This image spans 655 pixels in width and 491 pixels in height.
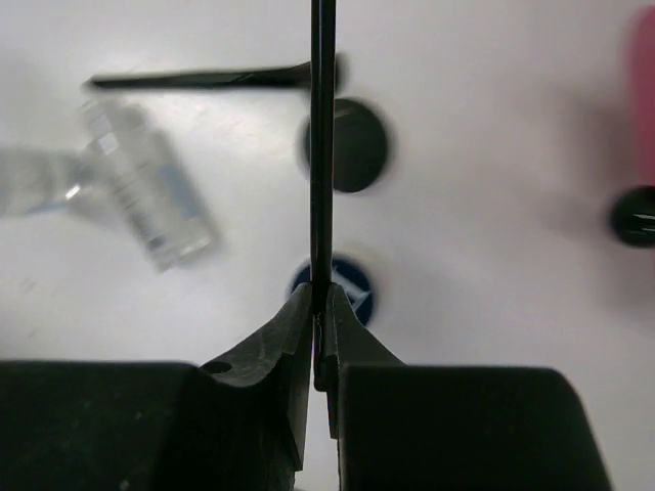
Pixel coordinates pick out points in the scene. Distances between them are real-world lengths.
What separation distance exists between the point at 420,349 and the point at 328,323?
0.24 meters

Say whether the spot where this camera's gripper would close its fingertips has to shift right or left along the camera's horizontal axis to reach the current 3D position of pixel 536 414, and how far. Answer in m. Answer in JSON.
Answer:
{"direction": "right", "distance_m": 0.022}

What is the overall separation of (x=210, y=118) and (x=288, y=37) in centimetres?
7.8

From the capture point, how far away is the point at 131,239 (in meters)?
0.30

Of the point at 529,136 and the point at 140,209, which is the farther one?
the point at 529,136

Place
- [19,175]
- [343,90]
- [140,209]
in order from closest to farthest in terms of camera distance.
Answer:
1. [19,175]
2. [140,209]
3. [343,90]

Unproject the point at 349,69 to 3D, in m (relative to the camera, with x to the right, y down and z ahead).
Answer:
(0.009, -0.121, 0.279)

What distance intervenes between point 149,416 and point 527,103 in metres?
0.32

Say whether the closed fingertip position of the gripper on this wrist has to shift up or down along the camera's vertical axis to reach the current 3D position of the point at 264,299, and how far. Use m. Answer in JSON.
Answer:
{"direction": "down", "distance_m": 0.024}

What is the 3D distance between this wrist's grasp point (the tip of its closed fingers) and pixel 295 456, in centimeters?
7.6

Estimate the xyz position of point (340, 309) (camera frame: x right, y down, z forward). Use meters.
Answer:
(0.001, 0.019, 0.114)

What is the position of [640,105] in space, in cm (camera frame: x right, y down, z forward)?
(22.2, -10.0, 29.0)

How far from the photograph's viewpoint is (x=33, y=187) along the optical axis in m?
0.22

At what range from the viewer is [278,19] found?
0.27 m

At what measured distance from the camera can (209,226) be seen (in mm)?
296

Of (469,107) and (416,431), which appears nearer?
(416,431)

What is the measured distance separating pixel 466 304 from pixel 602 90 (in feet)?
0.61

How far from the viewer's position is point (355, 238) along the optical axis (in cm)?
30.2

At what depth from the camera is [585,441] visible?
0.03 meters

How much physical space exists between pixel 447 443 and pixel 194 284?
0.980 feet

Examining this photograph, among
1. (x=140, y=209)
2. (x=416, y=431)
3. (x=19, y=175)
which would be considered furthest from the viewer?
(x=140, y=209)

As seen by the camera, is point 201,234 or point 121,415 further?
point 201,234

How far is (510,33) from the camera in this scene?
27.8 cm

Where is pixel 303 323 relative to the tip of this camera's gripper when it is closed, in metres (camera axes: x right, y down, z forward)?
(-0.003, 0.002, -0.046)

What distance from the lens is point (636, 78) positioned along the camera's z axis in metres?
0.29

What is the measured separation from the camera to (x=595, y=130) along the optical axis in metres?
0.29

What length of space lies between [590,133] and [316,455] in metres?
0.32
